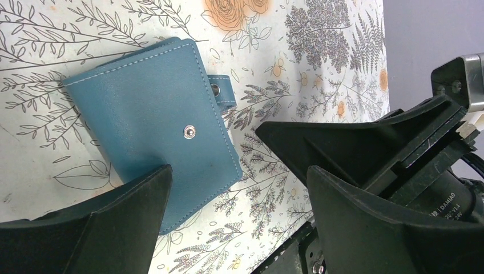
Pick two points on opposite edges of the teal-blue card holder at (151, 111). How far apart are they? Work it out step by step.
True size: about 10.1 cm
Edge pixels: (129, 54), (217, 195)
Size in pixels = sqrt((217 - 129)^2 + (195 - 54)^2) = 166 px
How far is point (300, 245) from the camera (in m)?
0.276
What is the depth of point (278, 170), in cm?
24.8
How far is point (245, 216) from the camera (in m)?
0.219
